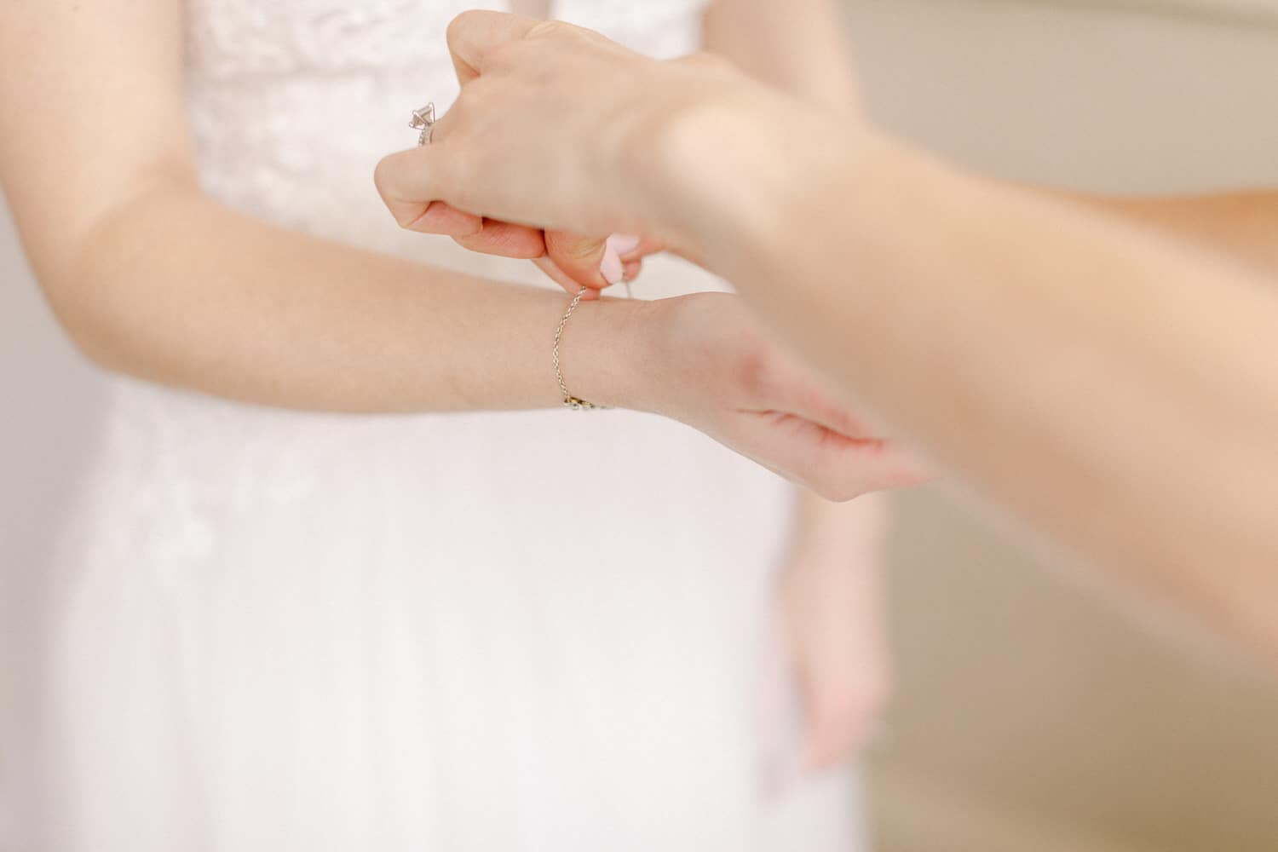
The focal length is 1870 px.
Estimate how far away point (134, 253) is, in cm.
84.8
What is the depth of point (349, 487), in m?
0.97
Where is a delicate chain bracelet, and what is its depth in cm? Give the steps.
Pixel: (555, 357)
Endpoints: (570, 408), (578, 290)
Apparent size = √((578 − 570)² + (408 − 290)²) = 118 px
Real size ≈ 5.2 cm
Depth = focal length × real size ÷ apparent size = 1870 × 5.2 ÷ 118 = 82.4 cm
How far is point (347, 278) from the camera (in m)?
0.86
